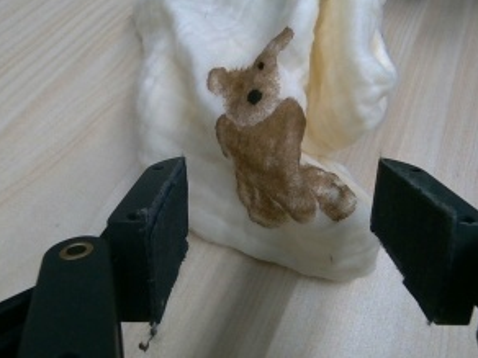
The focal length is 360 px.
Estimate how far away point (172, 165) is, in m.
0.094
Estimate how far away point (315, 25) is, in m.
0.139
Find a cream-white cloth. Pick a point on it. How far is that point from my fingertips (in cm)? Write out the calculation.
Where the fingertips would meet: pixel (282, 182), depth ≈ 11.2 cm
Cream-white cloth: pixel (213, 13), depth ≈ 16.3 cm
Forward = object depth − fingertip depth = 16.3 − 11.2 = 5.1 cm
Right of the fingertips ≈ -2.7 cm
Down from the fingertips ≈ -7.5 cm
Distance = √(forward² + right² + down²) = √(5.1² + (-2.7)² + (-7.5)²) = 9.5 cm
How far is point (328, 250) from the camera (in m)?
0.126
